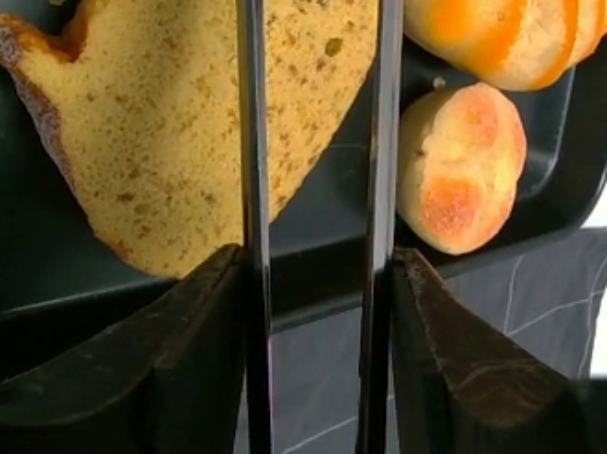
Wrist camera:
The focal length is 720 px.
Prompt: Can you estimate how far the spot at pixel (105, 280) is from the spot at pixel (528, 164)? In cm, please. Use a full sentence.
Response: Measured in 3D, the distance from the spot at pixel (528, 164) to the spot at pixel (105, 280) is 22.3 cm.

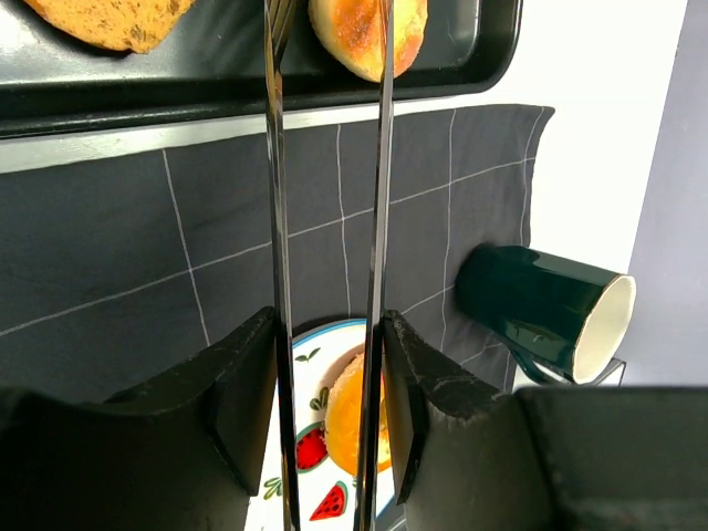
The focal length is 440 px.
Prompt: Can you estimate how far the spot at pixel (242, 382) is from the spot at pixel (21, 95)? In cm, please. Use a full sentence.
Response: Measured in 3D, the distance from the spot at pixel (21, 95) to the spot at pixel (242, 382) is 14.4 cm.

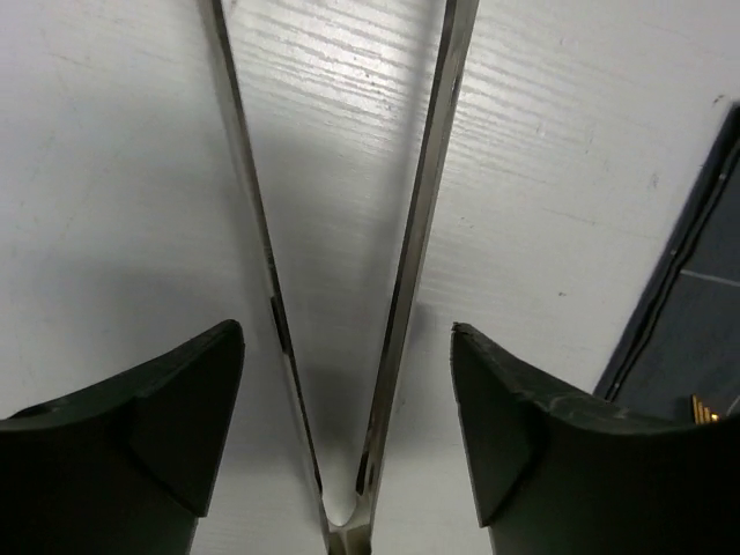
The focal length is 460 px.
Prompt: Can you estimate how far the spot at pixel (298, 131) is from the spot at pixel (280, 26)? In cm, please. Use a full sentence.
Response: Measured in 3D, the distance from the spot at pixel (280, 26) to the spot at pixel (298, 131) is 3.0 cm.

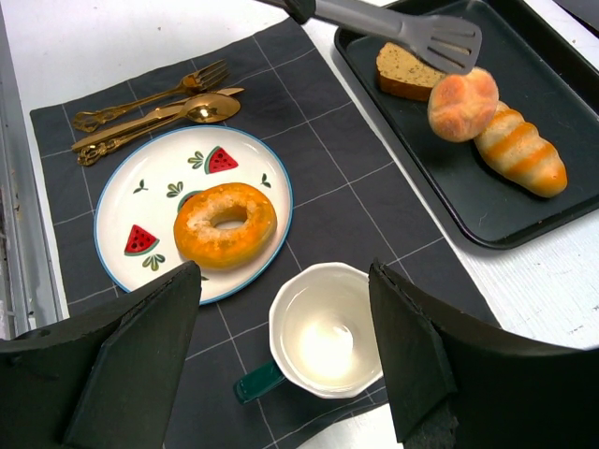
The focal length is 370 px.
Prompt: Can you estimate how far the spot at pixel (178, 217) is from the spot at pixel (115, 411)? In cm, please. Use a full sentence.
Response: Measured in 3D, the distance from the spot at pixel (115, 411) to the spot at pixel (178, 217) is 29.0 cm.

